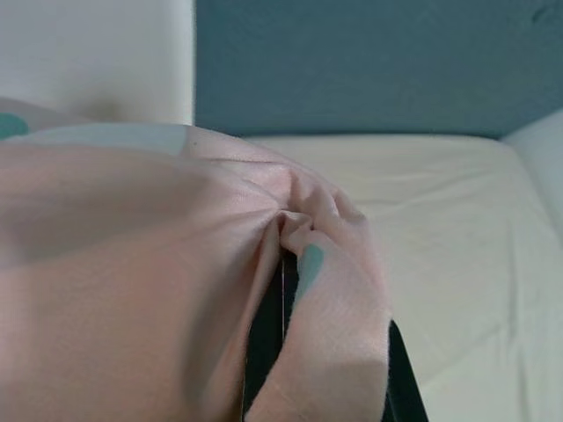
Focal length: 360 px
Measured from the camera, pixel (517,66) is 18 inches away.
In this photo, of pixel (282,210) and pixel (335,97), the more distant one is pixel (335,97).
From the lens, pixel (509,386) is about 21 inches away.
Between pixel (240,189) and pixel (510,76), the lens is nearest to pixel (240,189).
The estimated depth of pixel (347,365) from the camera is 2 inches.
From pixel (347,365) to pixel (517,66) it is 21 inches.
